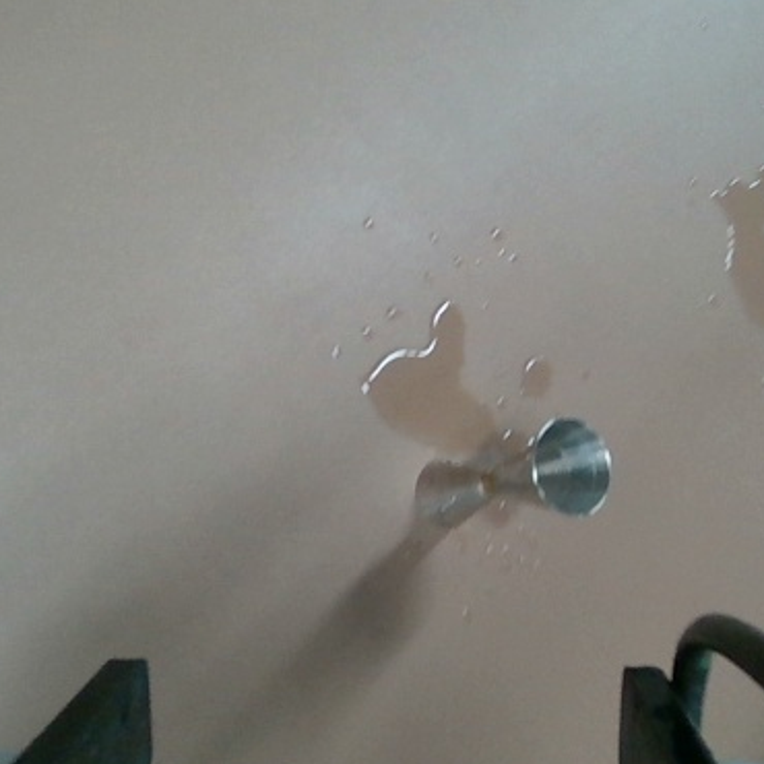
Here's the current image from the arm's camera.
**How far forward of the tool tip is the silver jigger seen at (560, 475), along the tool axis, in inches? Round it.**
about 9 inches

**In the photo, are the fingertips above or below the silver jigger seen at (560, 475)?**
below

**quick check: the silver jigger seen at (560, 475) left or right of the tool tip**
right

